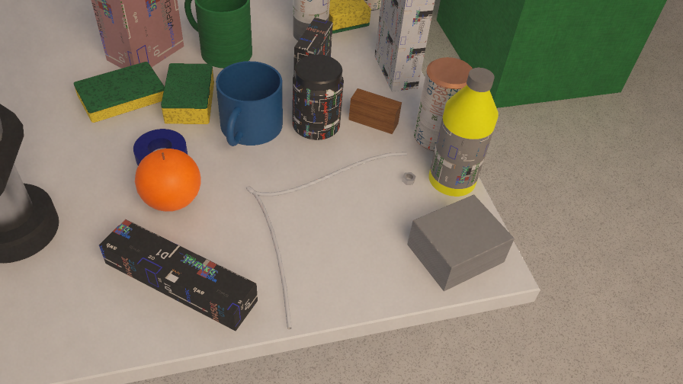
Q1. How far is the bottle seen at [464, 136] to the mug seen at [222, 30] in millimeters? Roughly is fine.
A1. 415 mm.

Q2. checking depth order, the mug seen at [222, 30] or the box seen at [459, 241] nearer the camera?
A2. The box.

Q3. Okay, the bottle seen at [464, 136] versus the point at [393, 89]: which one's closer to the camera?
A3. The bottle seen at [464, 136].

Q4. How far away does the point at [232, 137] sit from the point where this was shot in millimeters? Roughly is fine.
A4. 833 mm.

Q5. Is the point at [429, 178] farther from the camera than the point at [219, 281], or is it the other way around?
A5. The point at [429, 178].

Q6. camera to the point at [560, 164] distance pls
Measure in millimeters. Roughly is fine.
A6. 1924 mm.

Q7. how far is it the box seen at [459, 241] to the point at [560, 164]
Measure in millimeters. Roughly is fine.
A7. 1311 mm.

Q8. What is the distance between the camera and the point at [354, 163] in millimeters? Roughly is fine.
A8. 872 mm.

